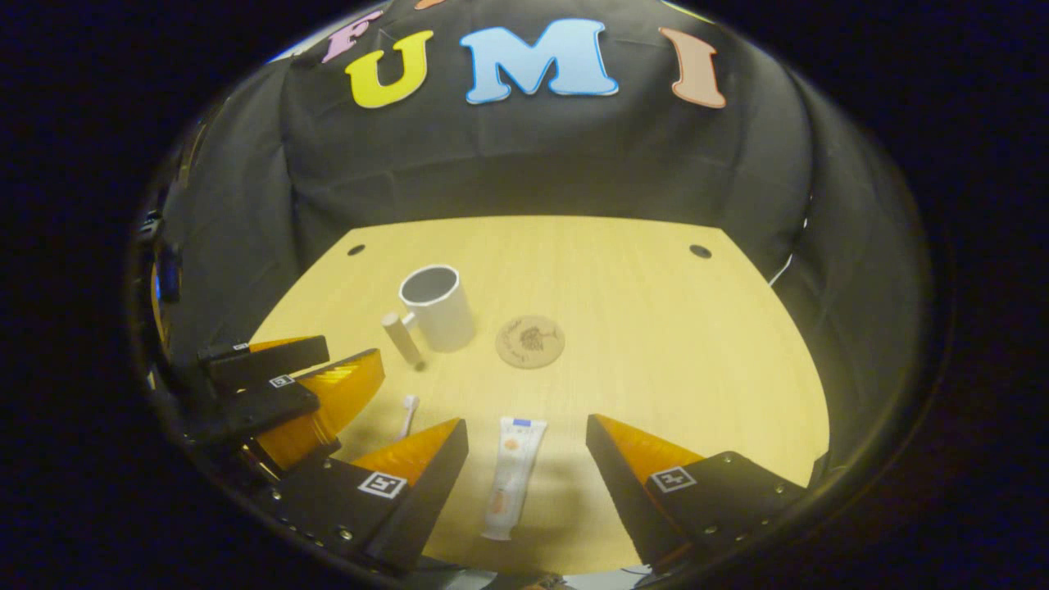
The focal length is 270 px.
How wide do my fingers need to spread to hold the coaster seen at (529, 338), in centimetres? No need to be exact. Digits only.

9

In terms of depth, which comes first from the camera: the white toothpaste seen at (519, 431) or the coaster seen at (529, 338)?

white toothpaste

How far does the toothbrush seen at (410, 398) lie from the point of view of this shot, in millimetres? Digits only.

289

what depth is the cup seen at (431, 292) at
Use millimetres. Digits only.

332

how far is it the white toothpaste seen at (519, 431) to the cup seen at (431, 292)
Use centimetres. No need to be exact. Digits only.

22

